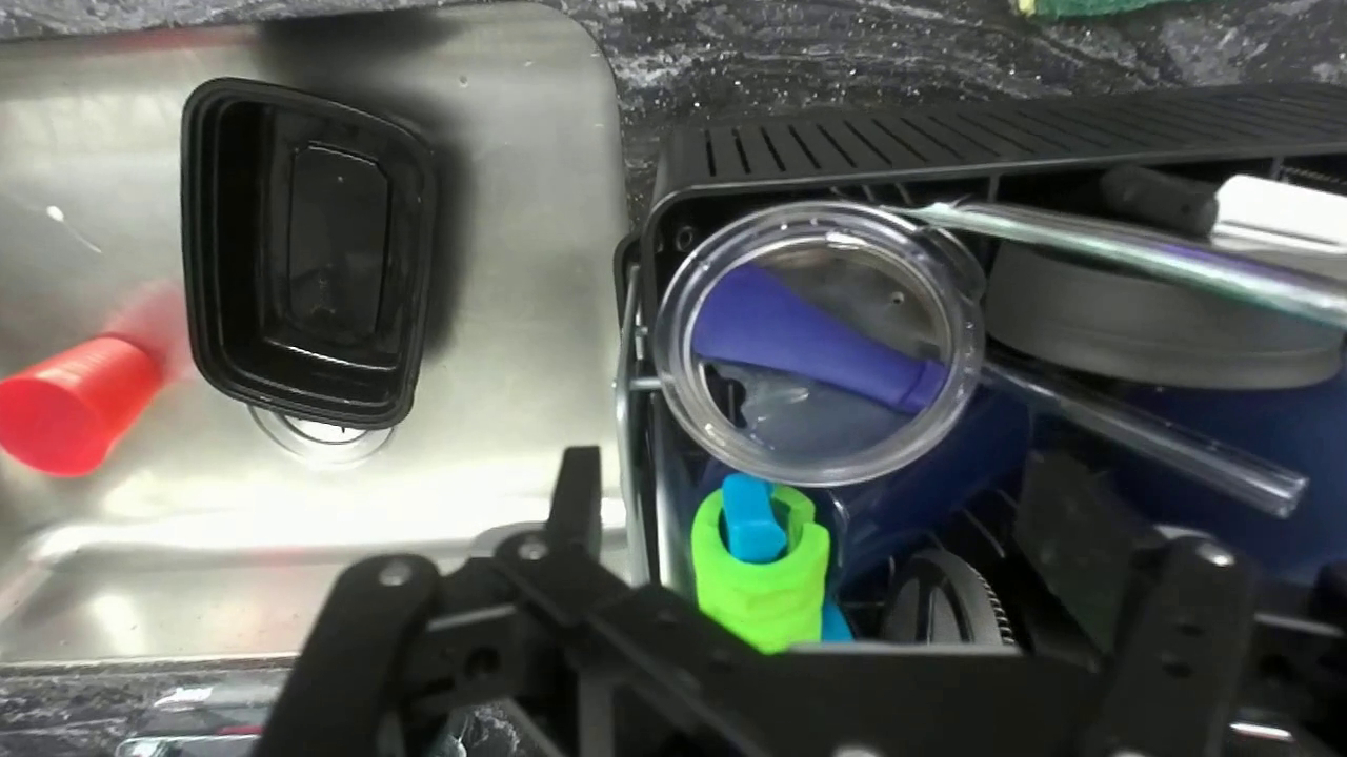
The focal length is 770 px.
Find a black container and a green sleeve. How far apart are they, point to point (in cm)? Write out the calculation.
Black container: pixel (338, 253), depth ≈ 54.4 cm
Green sleeve: pixel (762, 590), depth ≈ 19.5 cm
Gap in the image plane ≈ 29.6 cm
Depth gap = 54.4 − 19.5 = 34.9 cm
Straight-line distance = √(gap in the image plane² + depth gap²) = √(29.6² + 34.9²) = 45.8 cm
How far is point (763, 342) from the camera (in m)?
0.22
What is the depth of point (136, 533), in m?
0.66
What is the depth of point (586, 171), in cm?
50.9
